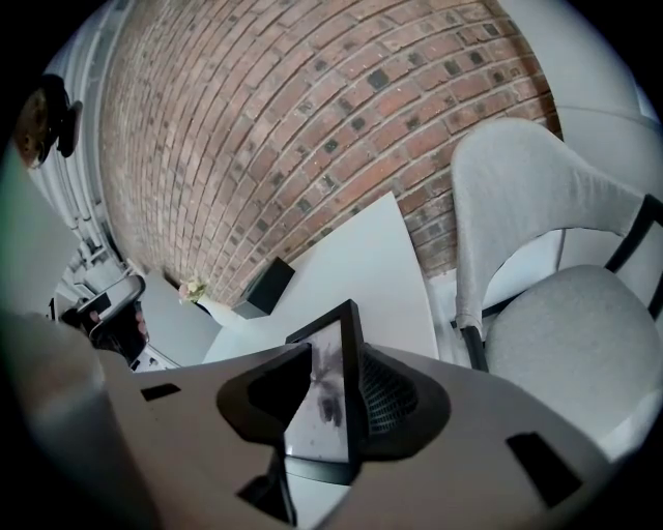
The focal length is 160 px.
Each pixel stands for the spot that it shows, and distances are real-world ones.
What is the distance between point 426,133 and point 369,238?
0.317m

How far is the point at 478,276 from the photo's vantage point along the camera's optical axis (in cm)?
19.0

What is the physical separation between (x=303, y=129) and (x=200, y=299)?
0.831m

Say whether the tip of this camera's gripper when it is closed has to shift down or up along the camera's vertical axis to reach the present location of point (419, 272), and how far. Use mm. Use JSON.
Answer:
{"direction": "up", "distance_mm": 44}

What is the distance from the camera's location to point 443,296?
1.934 feet

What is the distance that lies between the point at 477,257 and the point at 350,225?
0.294 meters

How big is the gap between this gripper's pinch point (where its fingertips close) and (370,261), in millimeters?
153

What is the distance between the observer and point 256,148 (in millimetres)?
367

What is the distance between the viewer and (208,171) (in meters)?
0.422

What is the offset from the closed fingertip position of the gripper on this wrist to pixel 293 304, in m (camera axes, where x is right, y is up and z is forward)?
(-0.077, -0.032, 0.215)

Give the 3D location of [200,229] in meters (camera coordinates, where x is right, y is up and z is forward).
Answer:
(-0.636, 0.170, 0.610)

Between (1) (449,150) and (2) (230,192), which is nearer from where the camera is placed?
(1) (449,150)

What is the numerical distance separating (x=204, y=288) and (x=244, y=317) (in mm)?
354

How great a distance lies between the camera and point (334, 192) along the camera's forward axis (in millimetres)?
427

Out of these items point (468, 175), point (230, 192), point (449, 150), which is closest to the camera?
point (468, 175)

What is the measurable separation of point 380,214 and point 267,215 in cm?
39.0

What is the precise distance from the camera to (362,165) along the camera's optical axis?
0.366 m

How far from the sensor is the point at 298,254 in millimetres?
606

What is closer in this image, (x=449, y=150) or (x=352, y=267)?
(x=352, y=267)

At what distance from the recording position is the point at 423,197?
1.269ft

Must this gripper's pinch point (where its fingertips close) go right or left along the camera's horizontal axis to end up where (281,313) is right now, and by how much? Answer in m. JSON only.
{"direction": "left", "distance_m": 0.110}

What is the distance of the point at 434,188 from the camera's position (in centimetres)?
36.4

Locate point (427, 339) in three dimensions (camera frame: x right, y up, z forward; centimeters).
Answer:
(7.3, -5.8, 10.5)

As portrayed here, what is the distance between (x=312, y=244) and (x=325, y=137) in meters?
0.346

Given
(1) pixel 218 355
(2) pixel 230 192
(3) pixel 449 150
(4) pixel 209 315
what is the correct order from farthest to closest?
(4) pixel 209 315
(1) pixel 218 355
(2) pixel 230 192
(3) pixel 449 150

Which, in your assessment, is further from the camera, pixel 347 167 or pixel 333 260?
pixel 347 167

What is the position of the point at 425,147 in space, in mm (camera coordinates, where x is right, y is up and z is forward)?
(230, 293, 304)
